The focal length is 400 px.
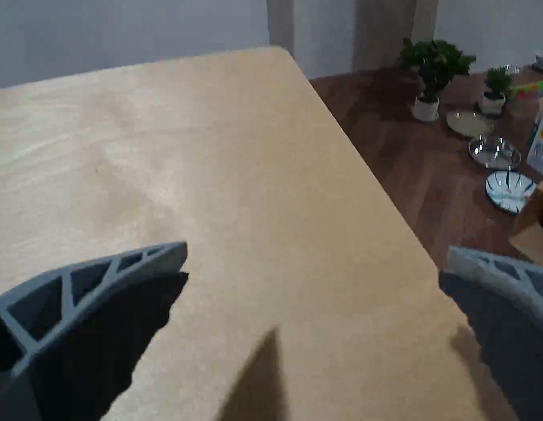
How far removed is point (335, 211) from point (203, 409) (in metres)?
0.121

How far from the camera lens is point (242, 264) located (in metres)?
0.210

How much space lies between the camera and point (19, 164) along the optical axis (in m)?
0.279

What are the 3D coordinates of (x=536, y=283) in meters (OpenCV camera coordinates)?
(0.057, 0.017, 0.079)

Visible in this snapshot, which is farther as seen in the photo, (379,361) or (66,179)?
(66,179)

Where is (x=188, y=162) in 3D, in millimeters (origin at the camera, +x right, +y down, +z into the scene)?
(-58, -31, 270)

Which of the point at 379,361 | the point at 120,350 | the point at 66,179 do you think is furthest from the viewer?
the point at 66,179

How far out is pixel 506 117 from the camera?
153.1 centimetres

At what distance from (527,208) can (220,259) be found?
3.513 ft

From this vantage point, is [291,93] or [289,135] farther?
[291,93]

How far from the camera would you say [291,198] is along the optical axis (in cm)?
24.1

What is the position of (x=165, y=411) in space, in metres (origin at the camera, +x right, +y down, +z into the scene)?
(-0.043, 0.081, 0.164)

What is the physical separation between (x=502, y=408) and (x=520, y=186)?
132.9 cm

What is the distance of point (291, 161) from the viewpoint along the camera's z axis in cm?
26.5

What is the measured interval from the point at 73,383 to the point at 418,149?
1.521 metres

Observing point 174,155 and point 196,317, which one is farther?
point 174,155

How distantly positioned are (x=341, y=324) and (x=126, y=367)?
0.111m

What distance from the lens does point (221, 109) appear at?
0.314 metres

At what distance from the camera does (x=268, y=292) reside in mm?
198

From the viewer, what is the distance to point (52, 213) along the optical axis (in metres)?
0.244

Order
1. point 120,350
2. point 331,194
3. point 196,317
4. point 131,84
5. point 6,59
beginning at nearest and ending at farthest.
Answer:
point 120,350 → point 196,317 → point 331,194 → point 131,84 → point 6,59

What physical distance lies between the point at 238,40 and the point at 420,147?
84.1 centimetres

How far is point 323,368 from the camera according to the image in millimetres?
171
